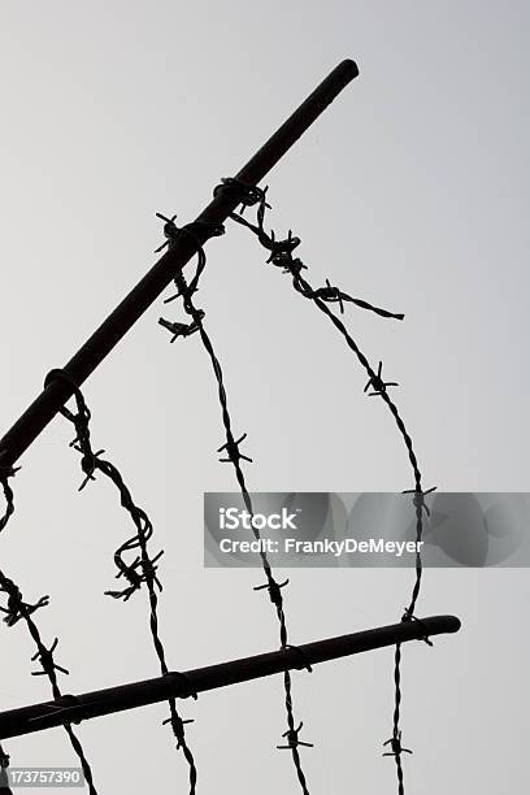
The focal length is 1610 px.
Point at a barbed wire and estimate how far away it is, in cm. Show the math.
Position in the image: (131, 544)
Endpoints: (65, 373), (194, 794)
Span in the image = sqrt((194 - 65)**2 + (794 - 373)**2) = 440 px
True span ~ 31.7 cm
Depth = focal length * true span / span in the image = 1610 * 31.7 / 440 = 116.0 cm
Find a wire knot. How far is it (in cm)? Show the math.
Position in the image: (137, 574)
Endpoints: (105, 595), (163, 554)
Span in the image = sqrt((163 - 105)**2 + (595 - 554)**2) = 71 px
True span ~ 5.1 cm
Depth = focal length * true span / span in the image = 1610 * 5.1 / 71 = 115.6 cm
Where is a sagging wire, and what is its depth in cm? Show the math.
Position in the image: (234, 457)
Endpoints: (172, 218), (307, 790)
Span in the image = sqrt((307 - 172)**2 + (790 - 218)**2) = 588 px
True span ~ 47.5 cm
Depth = focal length * true span / span in the image = 1610 * 47.5 / 588 = 130.1 cm
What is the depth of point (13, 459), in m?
1.097
